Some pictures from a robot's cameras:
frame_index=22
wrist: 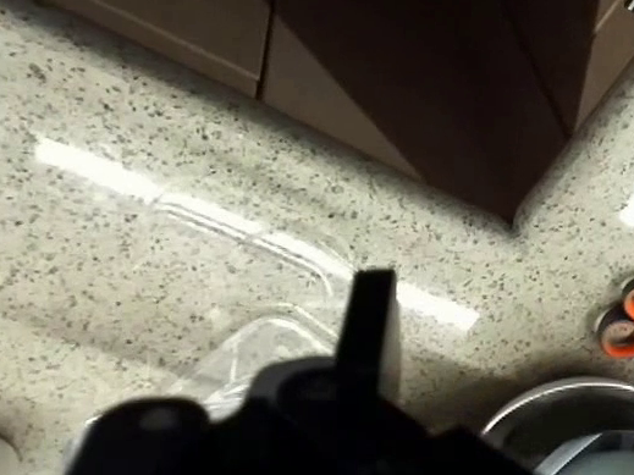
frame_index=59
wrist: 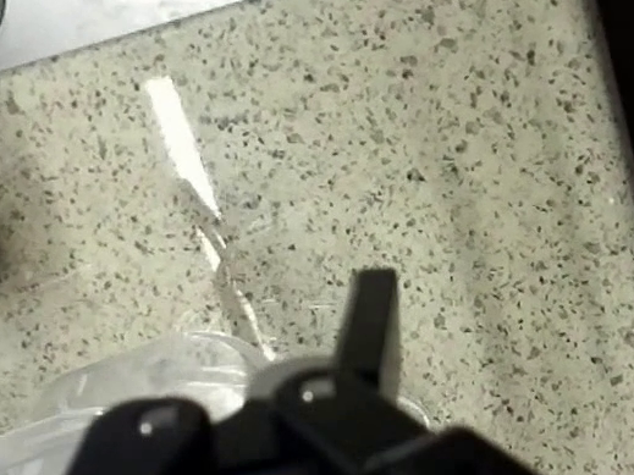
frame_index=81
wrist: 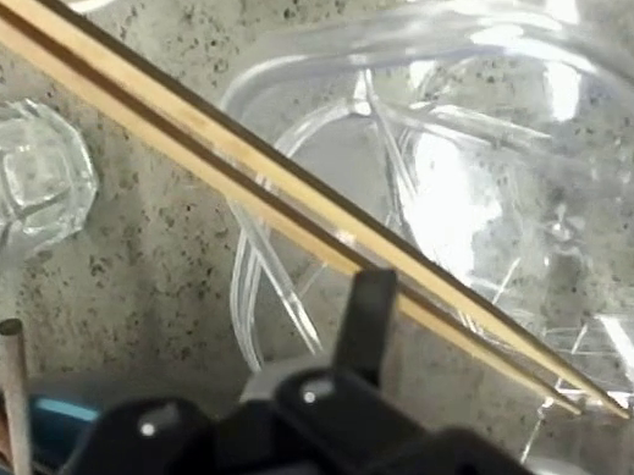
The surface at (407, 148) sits 36.9 centimetres from the camera.
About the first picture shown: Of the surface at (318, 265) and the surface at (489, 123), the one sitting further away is the surface at (489, 123).
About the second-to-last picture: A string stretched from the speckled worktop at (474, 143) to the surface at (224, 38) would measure 12.5 centimetres.
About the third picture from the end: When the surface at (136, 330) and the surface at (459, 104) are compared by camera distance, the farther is the surface at (459, 104).
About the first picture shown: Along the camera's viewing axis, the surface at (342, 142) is 64.2 centimetres out.
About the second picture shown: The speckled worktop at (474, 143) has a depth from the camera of 41.1 centimetres.
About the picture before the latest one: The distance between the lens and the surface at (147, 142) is 45.0 centimetres.
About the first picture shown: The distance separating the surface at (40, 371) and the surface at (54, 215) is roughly 13.4 centimetres.
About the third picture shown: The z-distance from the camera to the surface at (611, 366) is 35.9 centimetres.
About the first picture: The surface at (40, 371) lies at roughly 67.4 centimetres from the camera.
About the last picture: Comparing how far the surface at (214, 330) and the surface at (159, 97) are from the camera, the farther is the surface at (214, 330).
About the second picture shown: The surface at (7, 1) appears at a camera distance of 60.4 centimetres.
